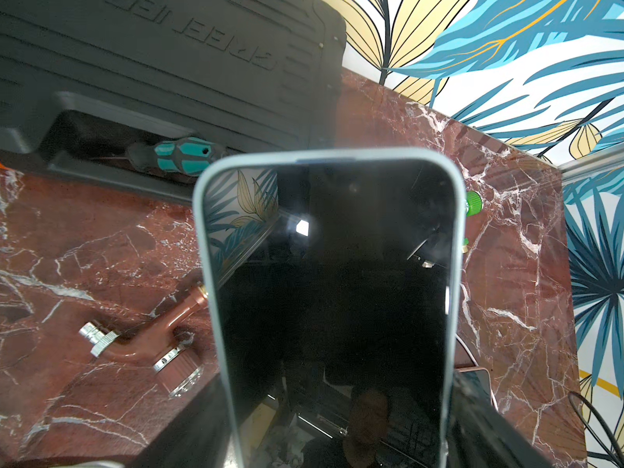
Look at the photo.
Q: Compute the depth of the teal screwdriver at (180, 155) in camera coordinates.
A. 126.3 cm B. 22.6 cm C. 71.2 cm D. 40.1 cm
A: B
Q: Need depth of the spot at (174, 100) from the camera.
A. 46.2 cm B. 83.1 cm C. 25.6 cm
A: C
Q: In the actual world, the teal screwdriver at (180, 155) is how far from the spot at (214, 170)?
A. 27.4 cm B. 18.0 cm C. 63.5 cm D. 41.7 cm
A: B
Q: What's the distance to the spot at (600, 428) from the camera position?
A. 72.2 cm B. 48.1 cm C. 32.0 cm
A: B
Q: Quick check: how far is the spot at (174, 100) from the spot at (135, 385)?
A. 239.0 cm B. 26.2 cm C. 114.3 cm D. 54.7 cm
A: B
Q: Looking at this photo, what's the depth of the spot at (585, 112)?
A. 44.4 cm B. 74.8 cm C. 26.3 cm
A: A
Q: How do the spot at (214, 170) and the spot at (135, 385) compare, which is closer to the camera?
A. the spot at (214, 170) B. the spot at (135, 385)
A: A
